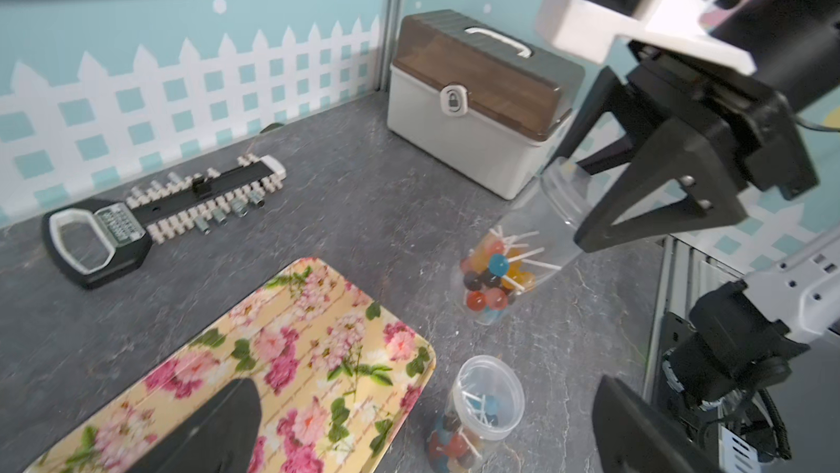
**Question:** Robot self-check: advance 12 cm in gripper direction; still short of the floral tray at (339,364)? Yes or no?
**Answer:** Yes

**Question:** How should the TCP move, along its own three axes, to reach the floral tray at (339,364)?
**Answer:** Move the gripper 8.9 cm to the left, 22.9 cm down and 20.0 cm forward.

